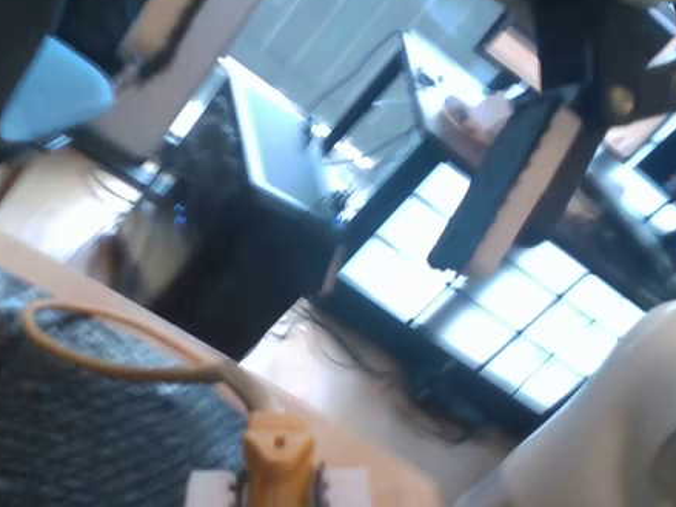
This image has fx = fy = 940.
Looking through the camera, the spot at [413, 8] is about 3.41 m away.
Along the camera's viewing axis, the spot at [288, 228] is 1.92 m out.
The spot at [250, 312] and the spot at [505, 295] are 1.33 m apart.
The estimated depth of the spot at [459, 150] from the camera is 2.14 m.
Judging by eye, the spot at [424, 228] is 3.01 m from the camera.
